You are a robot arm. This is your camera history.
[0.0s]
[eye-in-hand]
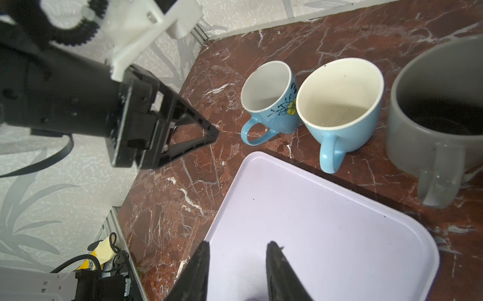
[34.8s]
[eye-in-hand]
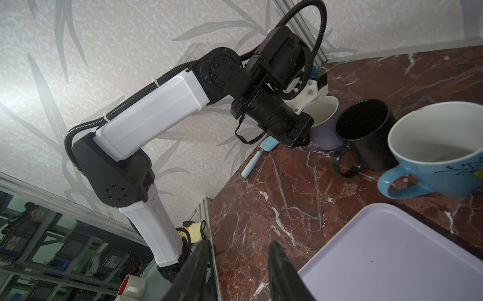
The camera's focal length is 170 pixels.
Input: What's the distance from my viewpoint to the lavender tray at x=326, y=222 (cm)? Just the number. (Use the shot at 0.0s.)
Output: 24
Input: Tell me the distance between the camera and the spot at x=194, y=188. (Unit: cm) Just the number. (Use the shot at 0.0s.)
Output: 42
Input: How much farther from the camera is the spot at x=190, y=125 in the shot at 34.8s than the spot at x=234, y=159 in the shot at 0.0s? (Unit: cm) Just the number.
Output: 28
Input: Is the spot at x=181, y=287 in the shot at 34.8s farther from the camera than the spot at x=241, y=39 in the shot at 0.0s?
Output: no
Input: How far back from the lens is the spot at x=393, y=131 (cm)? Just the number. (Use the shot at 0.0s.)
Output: 16
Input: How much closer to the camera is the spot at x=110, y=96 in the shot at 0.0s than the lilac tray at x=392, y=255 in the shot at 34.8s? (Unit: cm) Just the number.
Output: 11
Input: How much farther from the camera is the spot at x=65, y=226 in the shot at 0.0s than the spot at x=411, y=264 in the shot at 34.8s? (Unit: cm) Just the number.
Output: 36
